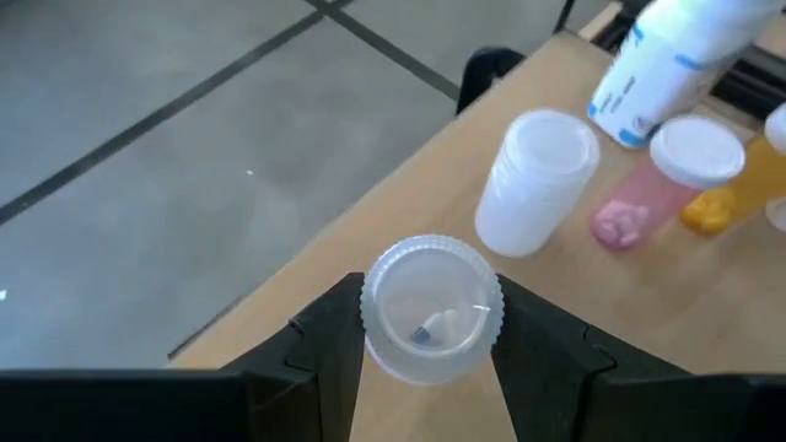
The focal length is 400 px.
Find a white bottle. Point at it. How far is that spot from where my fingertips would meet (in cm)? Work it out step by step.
Where the fingertips would meet: at (432, 294), depth ≈ 11.0 cm
White bottle: at (547, 160), depth ≈ 13.3 cm
Ahead = object depth − fingertip depth = 13.3 − 11.0 = 2.3 cm
Right of the fingertips ≈ 4.1 cm
Down from the fingertips ≈ -4.1 cm
Total distance = √(ahead² + right² + down²) = √(2.3² + 4.1² + (-4.1)²) = 6.2 cm
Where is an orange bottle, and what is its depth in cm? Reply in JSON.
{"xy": [730, 203], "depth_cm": 17.2}
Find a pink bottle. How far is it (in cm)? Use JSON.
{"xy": [694, 160], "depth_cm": 13.2}
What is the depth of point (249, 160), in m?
1.412
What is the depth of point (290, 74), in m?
1.609
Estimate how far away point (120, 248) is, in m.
1.258
